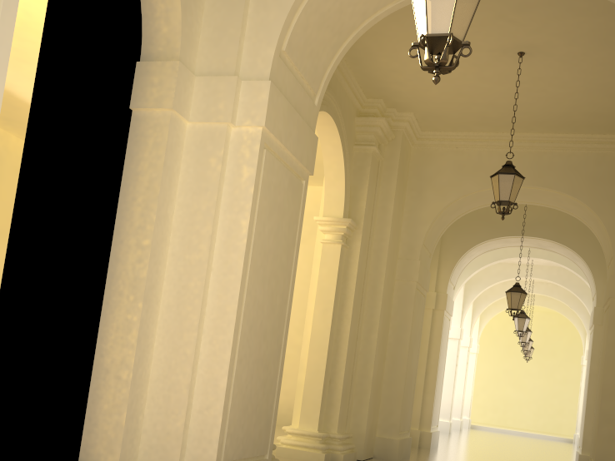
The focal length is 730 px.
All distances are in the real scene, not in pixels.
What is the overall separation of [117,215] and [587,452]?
47.2 ft

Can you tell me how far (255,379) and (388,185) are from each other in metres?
7.91

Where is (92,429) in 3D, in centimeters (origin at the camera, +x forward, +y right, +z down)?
(609, -184, 170)

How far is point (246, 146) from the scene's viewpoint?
6702mm

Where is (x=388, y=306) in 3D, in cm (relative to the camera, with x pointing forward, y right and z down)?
(1428, 160, 150)

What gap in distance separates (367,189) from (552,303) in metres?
23.3

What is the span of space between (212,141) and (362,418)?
805 cm

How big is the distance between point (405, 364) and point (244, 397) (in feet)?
26.5

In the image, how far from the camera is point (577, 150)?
14.2 metres

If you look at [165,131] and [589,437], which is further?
[589,437]

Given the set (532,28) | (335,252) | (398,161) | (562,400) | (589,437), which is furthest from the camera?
(562,400)

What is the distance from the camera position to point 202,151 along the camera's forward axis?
264 inches

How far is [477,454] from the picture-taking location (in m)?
18.2

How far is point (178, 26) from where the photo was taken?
6.67m

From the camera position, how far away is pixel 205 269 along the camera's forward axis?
6.44 meters

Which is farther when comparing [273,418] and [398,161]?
[398,161]

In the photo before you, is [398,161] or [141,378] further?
[398,161]

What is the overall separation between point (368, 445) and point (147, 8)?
942cm

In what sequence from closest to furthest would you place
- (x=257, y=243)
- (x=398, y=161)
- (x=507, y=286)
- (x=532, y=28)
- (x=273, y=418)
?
(x=257, y=243) → (x=273, y=418) → (x=532, y=28) → (x=398, y=161) → (x=507, y=286)

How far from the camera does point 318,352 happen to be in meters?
12.6

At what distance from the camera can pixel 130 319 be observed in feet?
20.4

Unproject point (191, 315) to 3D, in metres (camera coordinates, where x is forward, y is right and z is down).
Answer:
(6.38, -1.02, 0.75)

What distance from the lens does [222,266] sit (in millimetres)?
6507
